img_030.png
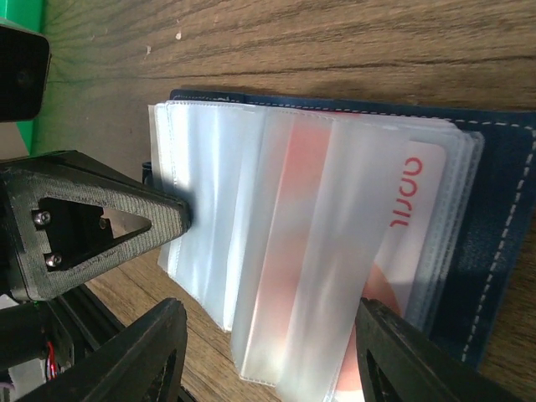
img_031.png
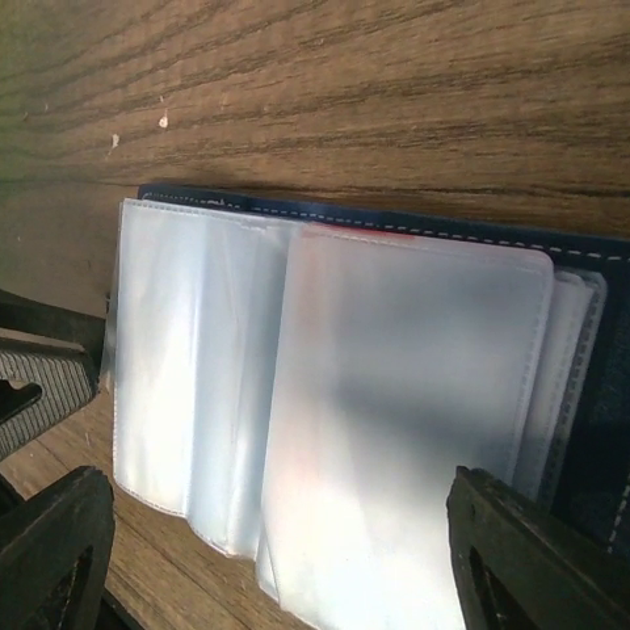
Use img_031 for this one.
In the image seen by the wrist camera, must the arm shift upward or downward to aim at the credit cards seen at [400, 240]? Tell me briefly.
That's a move up.
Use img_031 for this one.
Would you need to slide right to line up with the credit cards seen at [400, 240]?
yes
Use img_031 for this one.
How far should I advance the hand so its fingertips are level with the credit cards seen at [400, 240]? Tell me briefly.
About 0.026 m along the axis.
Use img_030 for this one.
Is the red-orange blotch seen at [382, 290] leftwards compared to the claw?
no
